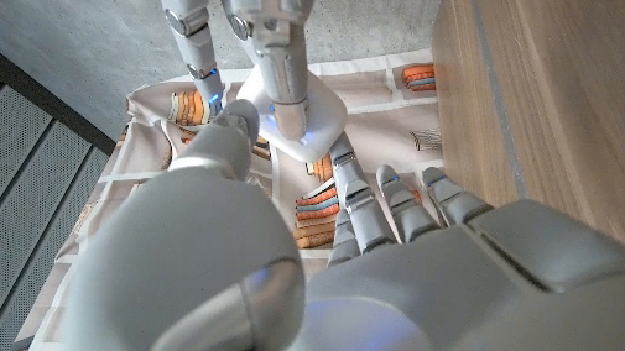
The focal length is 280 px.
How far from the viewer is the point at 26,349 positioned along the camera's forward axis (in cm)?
59.0

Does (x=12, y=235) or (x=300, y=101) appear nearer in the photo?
(x=300, y=101)

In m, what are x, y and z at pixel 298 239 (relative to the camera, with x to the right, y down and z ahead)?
(-0.026, 0.123, 0.586)

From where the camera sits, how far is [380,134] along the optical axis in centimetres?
70.0

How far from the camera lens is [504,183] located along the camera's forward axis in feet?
1.145

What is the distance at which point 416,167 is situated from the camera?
64.6 centimetres

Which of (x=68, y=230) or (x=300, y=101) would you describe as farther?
(x=68, y=230)

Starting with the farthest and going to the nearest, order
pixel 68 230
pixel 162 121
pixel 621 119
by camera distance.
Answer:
pixel 68 230 → pixel 162 121 → pixel 621 119

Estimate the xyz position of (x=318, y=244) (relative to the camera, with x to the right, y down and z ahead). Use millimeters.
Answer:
(16, 133, 584)

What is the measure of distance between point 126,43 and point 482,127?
111.7cm

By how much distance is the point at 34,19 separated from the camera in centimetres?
96.8

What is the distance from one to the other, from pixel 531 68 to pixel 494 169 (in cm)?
13.4

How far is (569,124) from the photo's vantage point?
0.236 metres

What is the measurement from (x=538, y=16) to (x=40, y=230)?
1.766 m

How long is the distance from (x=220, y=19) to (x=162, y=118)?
0.324 m

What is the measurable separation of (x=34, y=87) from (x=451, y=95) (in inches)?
62.31

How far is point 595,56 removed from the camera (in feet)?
0.691

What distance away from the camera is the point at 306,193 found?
66.6cm

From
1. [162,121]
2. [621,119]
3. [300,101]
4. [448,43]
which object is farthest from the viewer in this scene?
[162,121]

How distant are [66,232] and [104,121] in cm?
50.3

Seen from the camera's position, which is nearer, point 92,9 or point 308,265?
point 308,265

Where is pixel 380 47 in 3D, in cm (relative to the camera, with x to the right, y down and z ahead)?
(21.8, -37.1, 85.0)

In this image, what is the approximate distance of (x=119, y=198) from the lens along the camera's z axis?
0.729 metres
